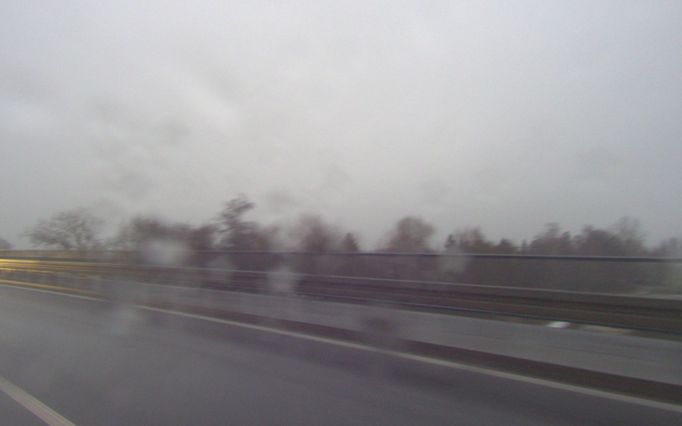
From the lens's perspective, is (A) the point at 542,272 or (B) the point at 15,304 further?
(B) the point at 15,304

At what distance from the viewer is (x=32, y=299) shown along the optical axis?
31.4 feet

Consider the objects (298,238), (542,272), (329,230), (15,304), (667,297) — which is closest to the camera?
(667,297)

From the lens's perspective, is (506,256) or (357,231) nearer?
(506,256)

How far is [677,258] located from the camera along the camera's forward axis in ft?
17.6

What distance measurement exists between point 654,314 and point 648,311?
0.17 feet

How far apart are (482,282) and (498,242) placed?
56.5 inches

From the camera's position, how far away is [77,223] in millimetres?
55369

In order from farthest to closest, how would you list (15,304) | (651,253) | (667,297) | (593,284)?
(15,304) > (651,253) > (593,284) > (667,297)

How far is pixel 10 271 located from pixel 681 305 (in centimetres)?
2302

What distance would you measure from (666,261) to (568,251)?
102 centimetres

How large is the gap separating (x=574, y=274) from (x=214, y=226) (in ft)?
94.8

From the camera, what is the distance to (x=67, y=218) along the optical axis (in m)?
54.8

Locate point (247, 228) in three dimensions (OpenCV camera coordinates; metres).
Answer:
(-8.26, 1.30, 36.91)

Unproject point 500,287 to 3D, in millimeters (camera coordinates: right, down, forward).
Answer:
(1922, 880, 5299)

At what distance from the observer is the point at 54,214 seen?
5342cm

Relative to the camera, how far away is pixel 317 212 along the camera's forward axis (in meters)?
35.7

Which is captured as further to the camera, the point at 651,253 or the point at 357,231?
the point at 357,231

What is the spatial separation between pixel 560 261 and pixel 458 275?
146cm

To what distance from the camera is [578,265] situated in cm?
600

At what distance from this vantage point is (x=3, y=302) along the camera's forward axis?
364 inches

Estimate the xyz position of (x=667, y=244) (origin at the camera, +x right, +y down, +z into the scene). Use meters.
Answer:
(3.91, 0.38, 5.43)

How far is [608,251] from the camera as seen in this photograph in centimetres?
573
